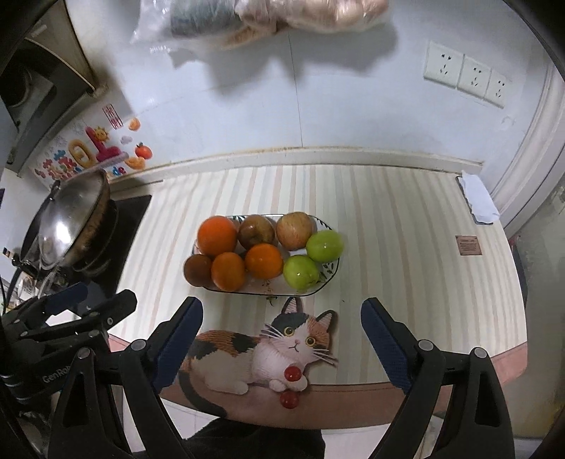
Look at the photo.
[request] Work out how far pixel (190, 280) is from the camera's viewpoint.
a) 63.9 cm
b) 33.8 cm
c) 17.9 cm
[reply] b
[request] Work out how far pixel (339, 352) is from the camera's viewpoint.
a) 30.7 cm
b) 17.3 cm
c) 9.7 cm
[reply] a
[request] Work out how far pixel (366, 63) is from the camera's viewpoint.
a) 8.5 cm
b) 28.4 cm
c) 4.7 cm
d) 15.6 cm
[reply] b
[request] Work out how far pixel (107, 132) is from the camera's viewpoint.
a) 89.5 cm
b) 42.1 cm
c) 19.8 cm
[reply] b
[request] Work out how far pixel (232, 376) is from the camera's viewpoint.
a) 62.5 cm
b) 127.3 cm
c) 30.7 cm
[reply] c
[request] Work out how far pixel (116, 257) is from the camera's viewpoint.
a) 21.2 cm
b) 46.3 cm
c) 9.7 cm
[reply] b
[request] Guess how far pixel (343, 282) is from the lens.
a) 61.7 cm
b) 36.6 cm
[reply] b
